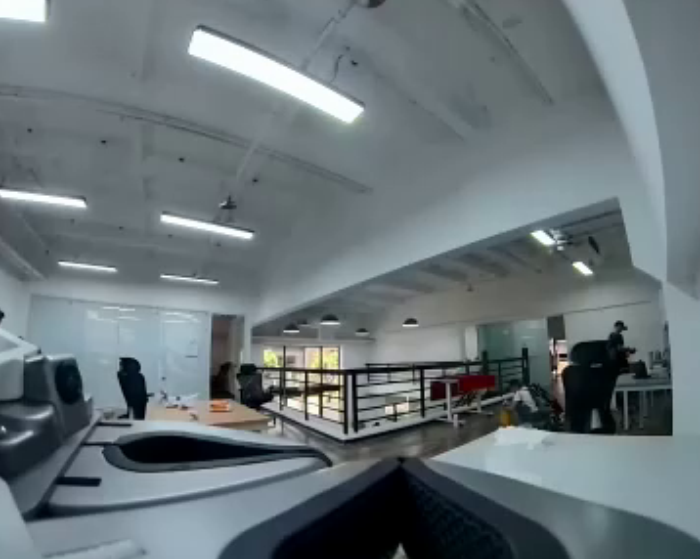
The camera's distance to the spot at (x=200, y=208) comes out to 4.87 m.
The distance from the spot at (x=313, y=276) to the spot at (x=399, y=227) is 2.11 m.
From the look of it, the spot at (x=151, y=413) is 1.89 m from the camera.
The spot at (x=151, y=413) and the spot at (x=247, y=112) sit about 2.72 m from each other.
From the viewpoint of this photo, the spot at (x=247, y=112) is 2.76 m away.
The depth of the spot at (x=313, y=276) is 5.03 m.
The scene depth at the spot at (x=350, y=75) is 2.31 m.
